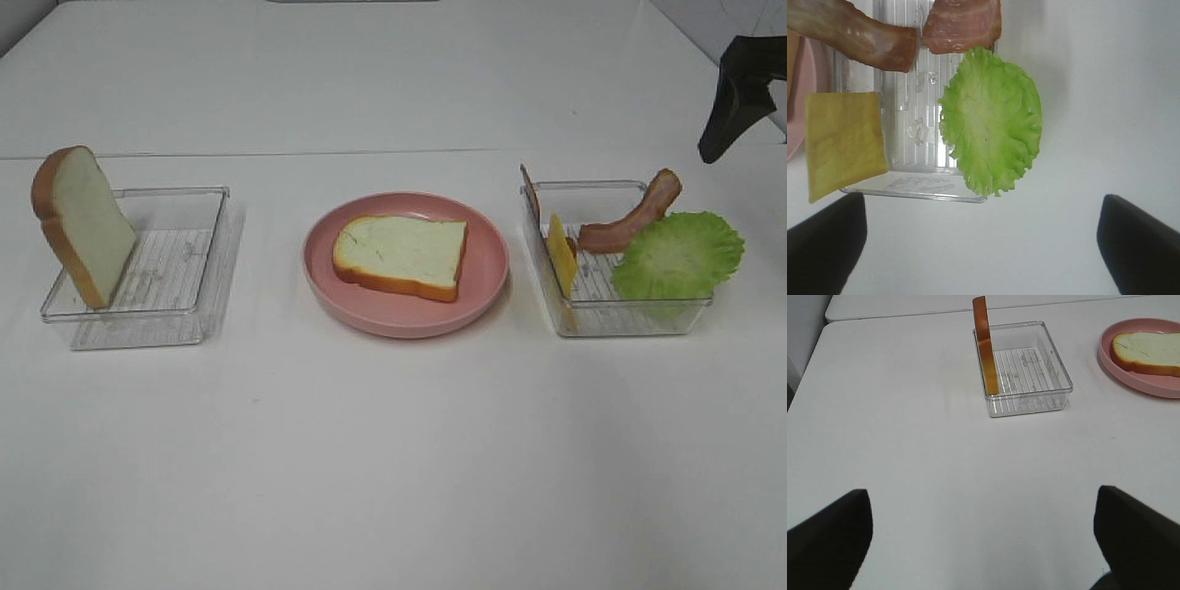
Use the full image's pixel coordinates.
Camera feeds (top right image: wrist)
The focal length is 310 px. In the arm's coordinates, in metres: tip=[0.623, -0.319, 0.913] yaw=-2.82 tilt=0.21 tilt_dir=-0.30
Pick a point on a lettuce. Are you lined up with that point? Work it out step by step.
Lettuce: pixel (992, 119)
Where the gripper would land: (1005, 144)
Offset right in the image ≈ -0.009 m
Offset up in the image ≈ 0.016 m
Image right, in the arm's axes = (cos(yaw), sin(yaw)) = (cos(-2.82), sin(-2.82)) = (-0.949, -0.316)
Image up, in the arm's axes = (-sin(yaw), cos(yaw)) = (0.316, -0.949)
Move = offset right * image right + offset up * image up = -0.009 * (-0.949, -0.316) + 0.016 * (0.316, -0.949) = (0.014, -0.012) m
New position = tip + move = (0.623, -0.319) + (0.014, -0.012) = (0.637, -0.331) m
Distance to move = sqrt(0.014^2 + (-0.012)^2) = 0.018 m
Lined up (within 0.02 m)? 0.018 < 0.02, so yes
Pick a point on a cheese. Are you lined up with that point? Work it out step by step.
Cheese: pixel (843, 141)
Where the gripper would land: (1005, 144)
Offset right in the image ≈ -0.133 m
Offset up in the image ≈ -0.007 m
Image right, in the arm's axes = (cos(yaw), sin(yaw)) = (cos(-2.82), sin(-2.82)) = (-0.949, -0.316)
Image up, in the arm's axes = (-sin(yaw), cos(yaw)) = (0.316, -0.949)
Move = offset right * image right + offset up * image up = -0.133 * (-0.949, -0.316) + (-0.007) * (0.316, -0.949) = (0.124, 0.049) m
New position = tip + move = (0.623, -0.319) + (0.124, 0.049) = (0.747, -0.270) m
Distance to move = sqrt(0.124^2 + 0.049^2) = 0.133 m
Lined up (within 0.02 m)? 0.133 >= 0.02, so no
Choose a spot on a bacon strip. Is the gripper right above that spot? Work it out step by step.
Bacon strip: pixel (855, 34)
Where the gripper would land: (1005, 144)
Offset right in the image ≈ -0.133 m
Offset up in the image ≈ 0.079 m
Image right, in the arm's axes = (cos(yaw), sin(yaw)) = (cos(-2.82), sin(-2.82)) = (-0.949, -0.316)
Image up, in the arm's axes = (-sin(yaw), cos(yaw)) = (0.316, -0.949)
Move = offset right * image right + offset up * image up = -0.133 * (-0.949, -0.316) + 0.079 * (0.316, -0.949) = (0.151, -0.033) m
New position = tip + move = (0.623, -0.319) + (0.151, -0.033) = (0.774, -0.352) m
Distance to move = sqrt(0.151^2 + (-0.033)^2) = 0.155 m
Lined up (within 0.02 m)? 0.155 >= 0.02, so no
